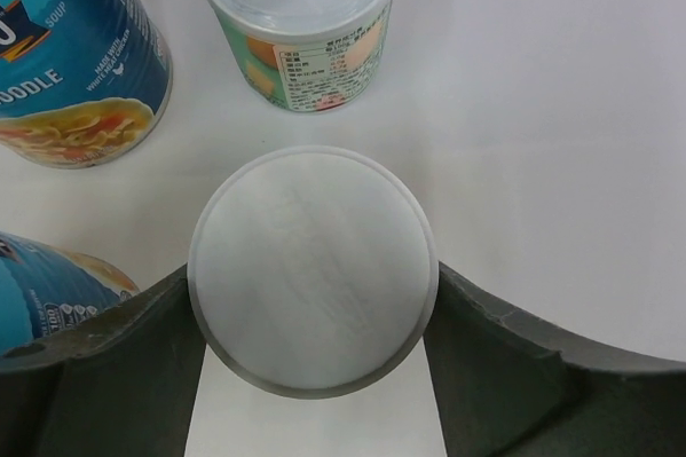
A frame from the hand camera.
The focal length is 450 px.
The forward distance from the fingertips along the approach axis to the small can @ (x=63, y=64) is 4 cm.
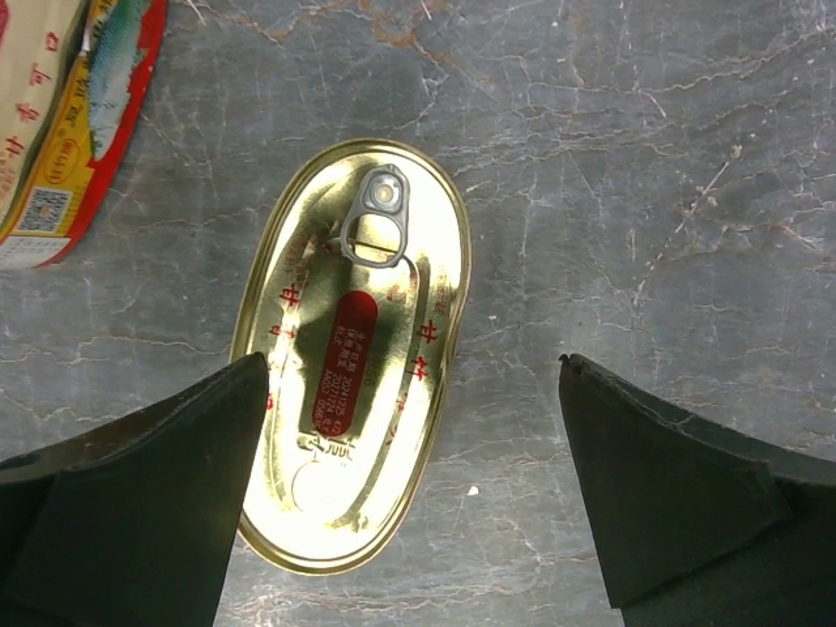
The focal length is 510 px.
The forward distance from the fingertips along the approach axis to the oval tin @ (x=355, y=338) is 2 cm.
